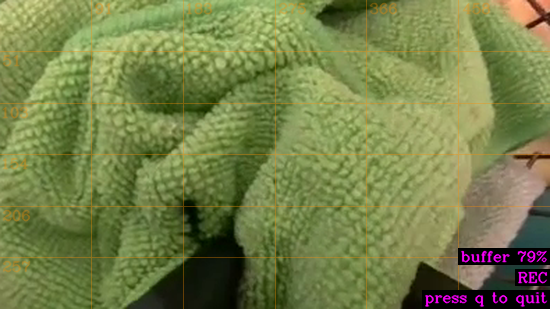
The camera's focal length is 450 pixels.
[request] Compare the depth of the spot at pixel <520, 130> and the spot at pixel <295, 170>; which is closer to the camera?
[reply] The spot at pixel <295, 170>
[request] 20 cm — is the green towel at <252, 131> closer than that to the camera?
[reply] Yep
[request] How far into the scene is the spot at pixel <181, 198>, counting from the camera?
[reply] 9.0 cm
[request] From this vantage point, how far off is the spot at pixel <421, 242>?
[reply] 8.0 cm
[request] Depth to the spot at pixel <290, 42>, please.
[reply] 9.1 cm
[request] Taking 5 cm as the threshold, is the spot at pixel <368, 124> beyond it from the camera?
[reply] Yep
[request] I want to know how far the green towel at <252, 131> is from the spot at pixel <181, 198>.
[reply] 2.0 cm
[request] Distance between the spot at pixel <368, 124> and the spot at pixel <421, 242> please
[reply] 2.3 cm
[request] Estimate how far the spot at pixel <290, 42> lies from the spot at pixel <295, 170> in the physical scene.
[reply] 2.6 cm
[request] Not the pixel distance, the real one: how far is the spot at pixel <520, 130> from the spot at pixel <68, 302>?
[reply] 14.1 cm
